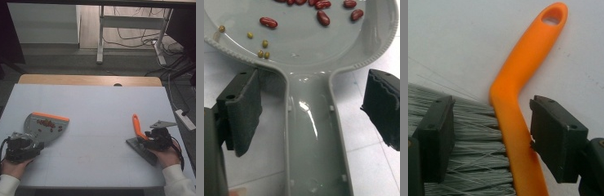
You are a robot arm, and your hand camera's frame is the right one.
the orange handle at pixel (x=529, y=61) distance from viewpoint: 14.6 cm.
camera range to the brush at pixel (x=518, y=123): 10.8 cm.
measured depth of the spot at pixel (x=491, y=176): 9.3 cm.
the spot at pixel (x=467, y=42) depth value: 16.3 cm.
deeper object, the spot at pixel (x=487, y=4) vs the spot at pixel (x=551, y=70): The spot at pixel (x=487, y=4).
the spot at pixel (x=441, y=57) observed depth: 15.4 cm.
